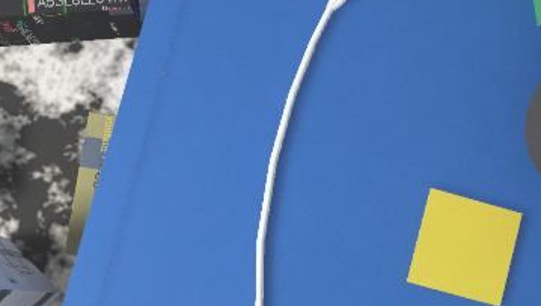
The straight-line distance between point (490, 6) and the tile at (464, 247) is 4.8 inches.
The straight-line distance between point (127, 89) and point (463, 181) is 6.6 inches.
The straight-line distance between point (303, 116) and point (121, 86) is 12.7 inches.
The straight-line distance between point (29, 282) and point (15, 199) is 4.4 inches.
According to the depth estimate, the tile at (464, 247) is 18.3 inches from the camera.
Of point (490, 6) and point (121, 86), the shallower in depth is point (490, 6).
